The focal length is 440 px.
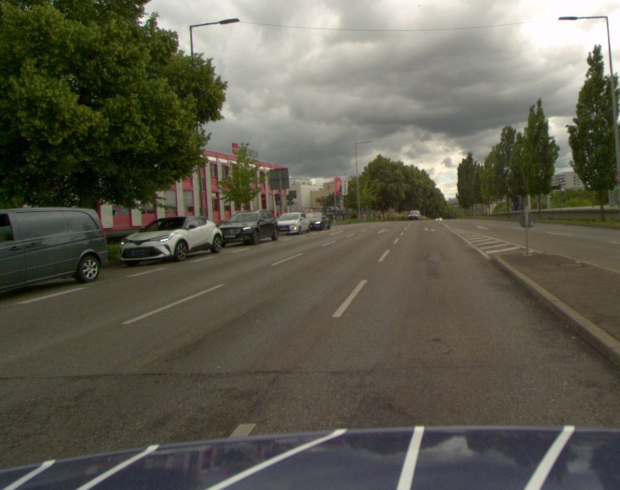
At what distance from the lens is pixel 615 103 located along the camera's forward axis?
19.4m

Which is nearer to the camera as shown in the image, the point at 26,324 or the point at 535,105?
the point at 26,324

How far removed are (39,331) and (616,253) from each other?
509 inches

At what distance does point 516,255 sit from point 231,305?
26.9 ft

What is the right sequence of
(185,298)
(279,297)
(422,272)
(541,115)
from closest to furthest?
(279,297)
(185,298)
(422,272)
(541,115)

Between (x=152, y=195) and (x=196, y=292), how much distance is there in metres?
10.2

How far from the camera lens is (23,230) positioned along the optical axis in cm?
1087

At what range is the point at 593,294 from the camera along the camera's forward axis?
20.2 ft

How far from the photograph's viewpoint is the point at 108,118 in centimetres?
1583

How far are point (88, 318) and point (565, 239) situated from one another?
611 inches

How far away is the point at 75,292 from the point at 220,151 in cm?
3879

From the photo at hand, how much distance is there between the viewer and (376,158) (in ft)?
247

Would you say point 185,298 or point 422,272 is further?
point 422,272

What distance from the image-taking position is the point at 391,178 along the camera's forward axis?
7310cm

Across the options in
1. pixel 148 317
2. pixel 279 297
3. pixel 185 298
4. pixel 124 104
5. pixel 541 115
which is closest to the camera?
pixel 148 317

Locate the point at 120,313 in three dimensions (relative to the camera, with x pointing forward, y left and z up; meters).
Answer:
(8.71, 3.01, -1.11)

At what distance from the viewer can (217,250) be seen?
18585 millimetres

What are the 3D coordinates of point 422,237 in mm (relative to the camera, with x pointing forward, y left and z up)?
(21774, -5803, 360)

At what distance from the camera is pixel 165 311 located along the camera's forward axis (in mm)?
8493

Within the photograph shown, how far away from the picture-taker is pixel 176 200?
138ft

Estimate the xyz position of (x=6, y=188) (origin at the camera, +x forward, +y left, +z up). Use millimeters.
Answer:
(15819, 8621, 1809)

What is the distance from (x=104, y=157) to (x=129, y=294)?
22.5ft

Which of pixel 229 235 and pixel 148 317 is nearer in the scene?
pixel 148 317
